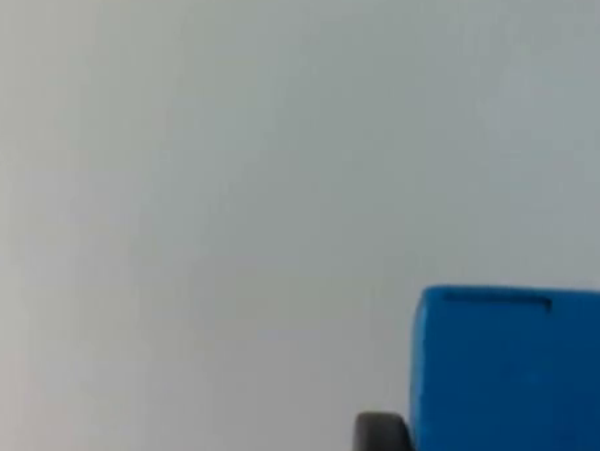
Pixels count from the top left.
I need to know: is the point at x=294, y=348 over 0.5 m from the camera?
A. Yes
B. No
B
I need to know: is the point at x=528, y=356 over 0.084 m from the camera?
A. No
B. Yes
B
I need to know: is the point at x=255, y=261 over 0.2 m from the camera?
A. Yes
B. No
A
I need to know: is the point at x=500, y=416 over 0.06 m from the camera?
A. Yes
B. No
A
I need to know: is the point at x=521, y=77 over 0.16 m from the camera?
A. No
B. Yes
B
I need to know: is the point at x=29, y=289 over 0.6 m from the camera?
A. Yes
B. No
B
